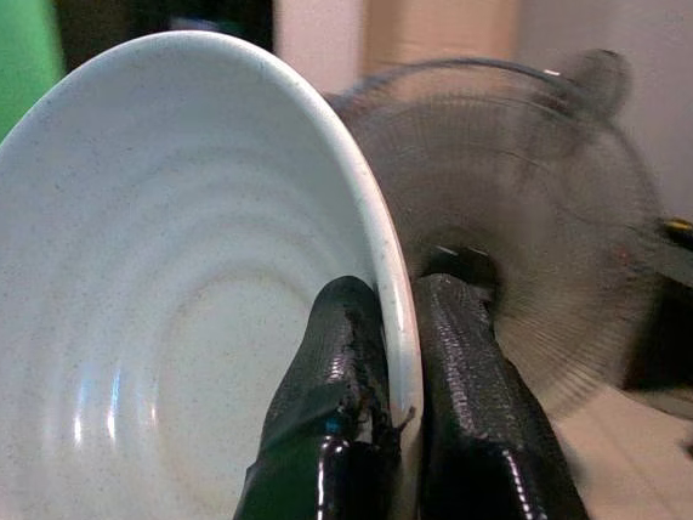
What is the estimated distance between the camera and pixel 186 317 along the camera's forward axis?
14.5 centimetres

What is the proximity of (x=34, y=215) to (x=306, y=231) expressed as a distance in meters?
0.084

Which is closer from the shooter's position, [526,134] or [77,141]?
[77,141]

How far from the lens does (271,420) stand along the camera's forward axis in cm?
6.4

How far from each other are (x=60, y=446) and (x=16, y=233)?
63 millimetres

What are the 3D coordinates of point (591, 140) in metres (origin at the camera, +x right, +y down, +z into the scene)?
(0.238, -0.116, 0.475)

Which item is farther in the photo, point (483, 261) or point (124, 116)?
point (483, 261)

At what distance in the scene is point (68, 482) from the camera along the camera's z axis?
14.1 centimetres

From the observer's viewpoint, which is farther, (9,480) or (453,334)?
(9,480)

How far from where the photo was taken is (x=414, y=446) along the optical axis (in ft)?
0.209

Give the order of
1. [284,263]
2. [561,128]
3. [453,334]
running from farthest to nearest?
1. [561,128]
2. [284,263]
3. [453,334]

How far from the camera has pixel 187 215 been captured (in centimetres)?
14.2

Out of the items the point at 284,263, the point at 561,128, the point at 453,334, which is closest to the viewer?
the point at 453,334

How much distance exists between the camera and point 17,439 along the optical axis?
14.2cm

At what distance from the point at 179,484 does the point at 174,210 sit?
7.6cm

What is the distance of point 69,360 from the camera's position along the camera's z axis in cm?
15.0

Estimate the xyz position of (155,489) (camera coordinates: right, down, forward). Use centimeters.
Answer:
(-5.3, 6.4, 13.7)

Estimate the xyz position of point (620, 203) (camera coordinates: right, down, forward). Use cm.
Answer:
(27.3, -5.6, 48.6)

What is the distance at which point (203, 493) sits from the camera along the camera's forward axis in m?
0.133

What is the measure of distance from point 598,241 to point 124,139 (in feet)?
1.581

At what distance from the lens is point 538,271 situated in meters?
0.507

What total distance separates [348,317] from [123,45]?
9.3 centimetres

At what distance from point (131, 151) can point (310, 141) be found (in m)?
0.068
